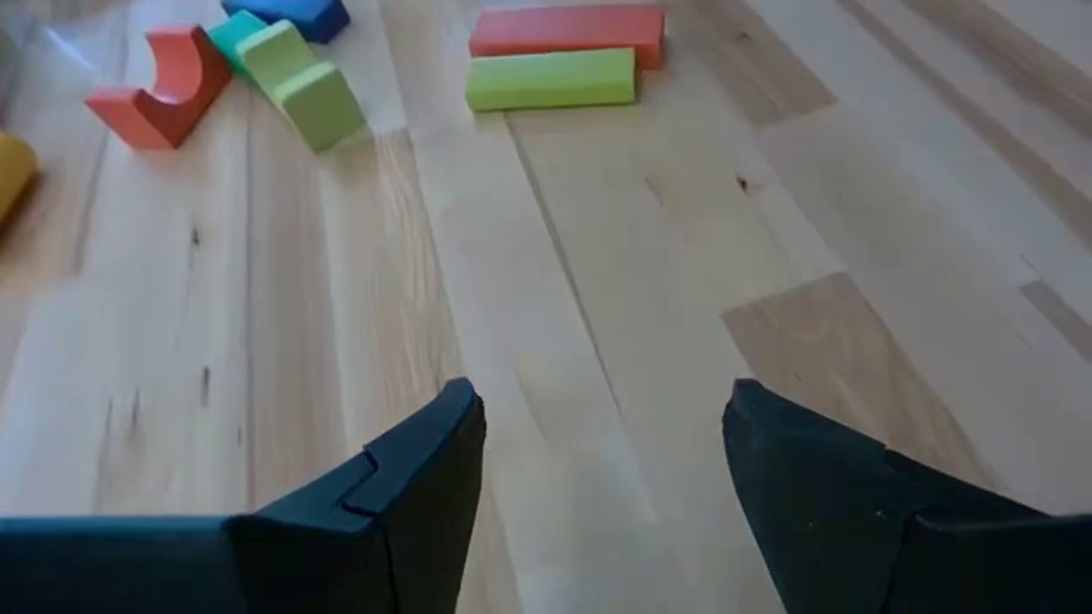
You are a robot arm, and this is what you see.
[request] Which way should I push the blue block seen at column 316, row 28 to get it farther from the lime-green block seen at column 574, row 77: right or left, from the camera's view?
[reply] left
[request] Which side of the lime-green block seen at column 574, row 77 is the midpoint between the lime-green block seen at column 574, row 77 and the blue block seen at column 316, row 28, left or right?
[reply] left
